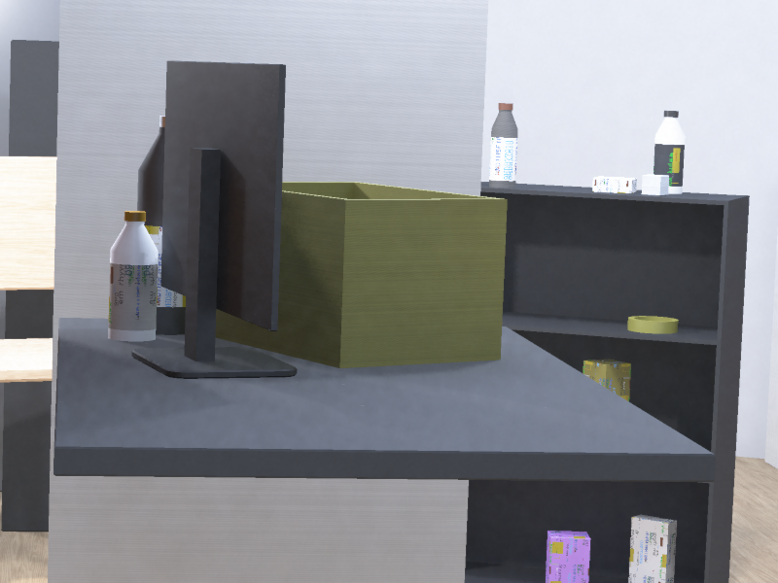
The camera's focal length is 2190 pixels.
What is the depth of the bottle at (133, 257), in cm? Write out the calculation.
Real size ≈ 18.0 cm
Opposite edges: (131, 340), (135, 211)
Apparent size = √((135 − 131)² + (340 − 211)²) = 129 px
Depth = focal length × real size / apparent size = 2190 × 18.0 / 129 = 305.6 cm
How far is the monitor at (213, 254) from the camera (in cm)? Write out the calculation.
Real size ≈ 41.0 cm
Opposite edges: (213, 62), (213, 377)
Apparent size = 377 − 62 = 315 px
Depth = focal length × real size / apparent size = 2190 × 41.0 / 315 = 285.0 cm
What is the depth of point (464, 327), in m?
2.95
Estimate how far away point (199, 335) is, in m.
2.79
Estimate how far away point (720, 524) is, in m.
4.42
